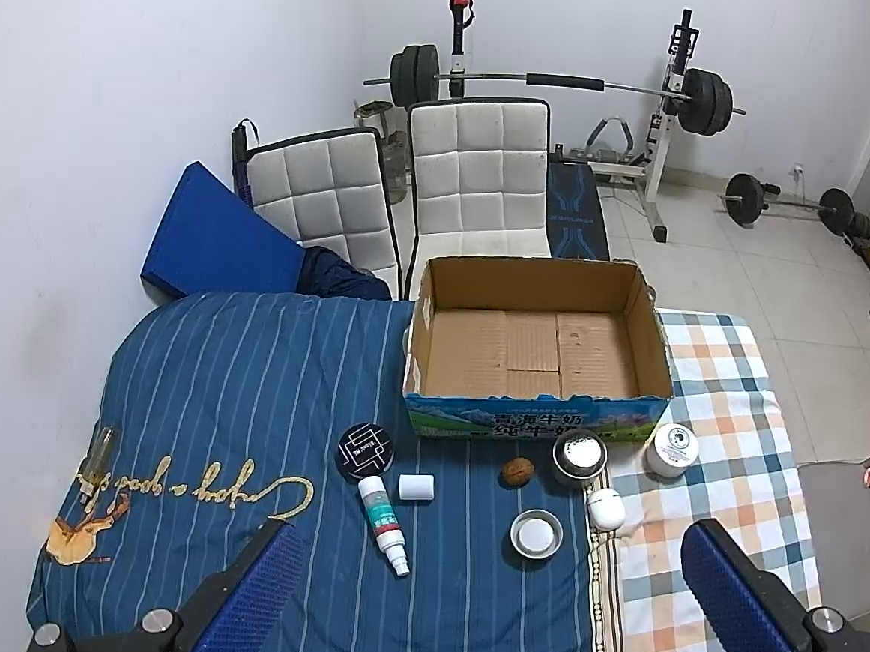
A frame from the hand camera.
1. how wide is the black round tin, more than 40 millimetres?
Yes
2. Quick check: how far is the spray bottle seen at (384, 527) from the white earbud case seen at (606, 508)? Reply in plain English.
Estimated: 280 millimetres.
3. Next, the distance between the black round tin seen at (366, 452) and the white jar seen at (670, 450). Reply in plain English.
404 millimetres or so.
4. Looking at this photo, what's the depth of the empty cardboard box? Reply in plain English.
I'd estimate 716 millimetres.
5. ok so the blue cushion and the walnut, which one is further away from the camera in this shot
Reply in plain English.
Farther: the blue cushion
